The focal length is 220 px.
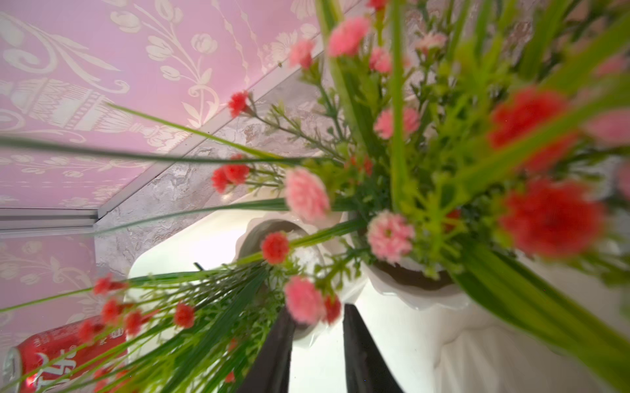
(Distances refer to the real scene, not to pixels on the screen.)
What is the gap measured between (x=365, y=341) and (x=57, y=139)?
0.423 m

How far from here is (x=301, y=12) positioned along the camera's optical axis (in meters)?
0.234

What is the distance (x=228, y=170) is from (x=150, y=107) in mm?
293

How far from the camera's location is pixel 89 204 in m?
0.452

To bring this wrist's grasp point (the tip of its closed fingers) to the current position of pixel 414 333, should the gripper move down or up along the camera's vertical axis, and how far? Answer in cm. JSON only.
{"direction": "down", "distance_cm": 5.6}

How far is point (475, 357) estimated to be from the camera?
13.8 cm

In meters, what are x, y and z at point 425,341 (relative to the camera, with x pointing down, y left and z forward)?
(0.110, -0.088, 0.176)

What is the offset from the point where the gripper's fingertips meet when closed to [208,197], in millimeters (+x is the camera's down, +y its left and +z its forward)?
(-44, 146, 207)

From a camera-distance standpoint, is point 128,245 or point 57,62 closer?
point 57,62

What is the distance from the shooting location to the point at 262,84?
28.3 centimetres

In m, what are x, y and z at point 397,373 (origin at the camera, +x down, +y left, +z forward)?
(0.139, -0.068, 0.183)

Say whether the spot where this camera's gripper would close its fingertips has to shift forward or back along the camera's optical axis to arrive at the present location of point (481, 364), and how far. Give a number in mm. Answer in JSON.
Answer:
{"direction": "forward", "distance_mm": 36}

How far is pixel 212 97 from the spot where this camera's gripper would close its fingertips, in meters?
0.302

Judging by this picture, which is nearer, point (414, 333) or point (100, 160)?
point (414, 333)

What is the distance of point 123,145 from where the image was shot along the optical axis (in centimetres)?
33.0

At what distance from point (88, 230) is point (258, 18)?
56.1 centimetres

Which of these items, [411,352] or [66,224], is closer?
[411,352]

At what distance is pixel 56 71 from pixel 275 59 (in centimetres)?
21.4

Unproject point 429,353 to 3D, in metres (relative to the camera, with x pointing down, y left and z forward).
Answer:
(0.118, -0.090, 0.174)

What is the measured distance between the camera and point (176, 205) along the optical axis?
33.2cm

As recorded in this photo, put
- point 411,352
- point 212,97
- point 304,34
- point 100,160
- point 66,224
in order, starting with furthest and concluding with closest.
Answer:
point 66,224
point 100,160
point 212,97
point 304,34
point 411,352

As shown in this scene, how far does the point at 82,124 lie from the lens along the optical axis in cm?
27.5

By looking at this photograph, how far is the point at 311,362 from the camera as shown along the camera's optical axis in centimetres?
21.6

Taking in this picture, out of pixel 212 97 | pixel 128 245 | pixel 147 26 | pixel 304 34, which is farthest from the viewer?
pixel 128 245

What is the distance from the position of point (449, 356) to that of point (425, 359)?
26mm

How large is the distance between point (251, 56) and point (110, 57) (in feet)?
0.444

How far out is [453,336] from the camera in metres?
0.168
